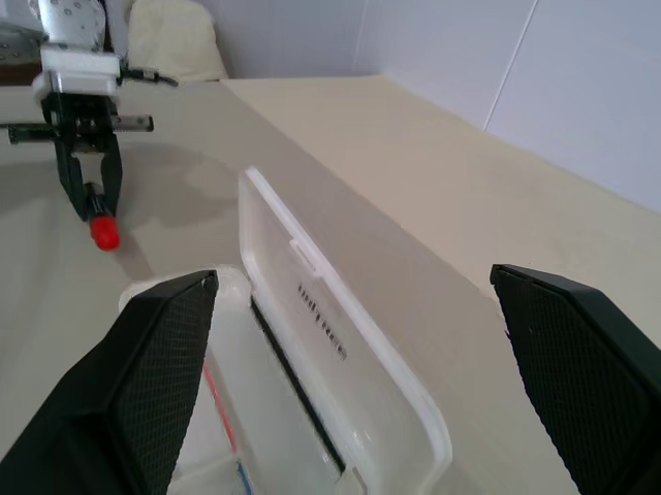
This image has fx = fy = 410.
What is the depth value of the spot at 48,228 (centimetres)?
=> ~33.2 centimetres
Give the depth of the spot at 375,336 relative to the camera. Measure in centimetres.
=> ~16.7 centimetres
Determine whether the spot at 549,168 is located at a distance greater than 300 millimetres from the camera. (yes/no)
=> Yes
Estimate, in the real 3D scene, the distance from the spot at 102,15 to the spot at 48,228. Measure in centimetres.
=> ~18.7 centimetres
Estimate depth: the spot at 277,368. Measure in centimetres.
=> ~25.6 centimetres
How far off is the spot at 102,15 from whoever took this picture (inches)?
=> ~13.5 inches
